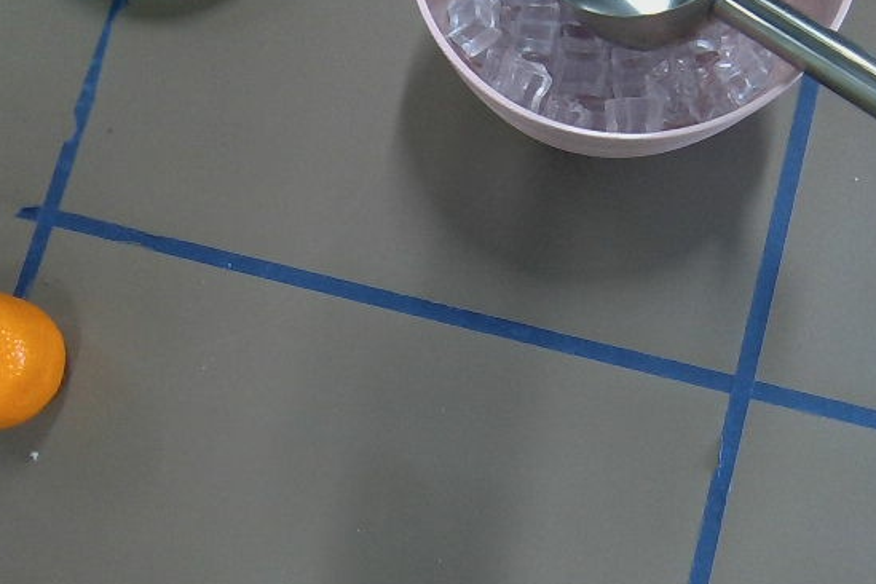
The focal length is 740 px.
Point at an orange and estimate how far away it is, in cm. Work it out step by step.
Location: (18, 343)
Endpoints: (19, 299), (19, 422)
Span in the image = 422 − 299 = 123 px
True span ≈ 6.4 cm
Distance = focal length × true span ÷ span in the image = 740 × 6.4 ÷ 123 = 38.5 cm
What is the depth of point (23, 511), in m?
0.40
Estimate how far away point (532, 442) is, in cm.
39.0
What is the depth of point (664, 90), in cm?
35.2
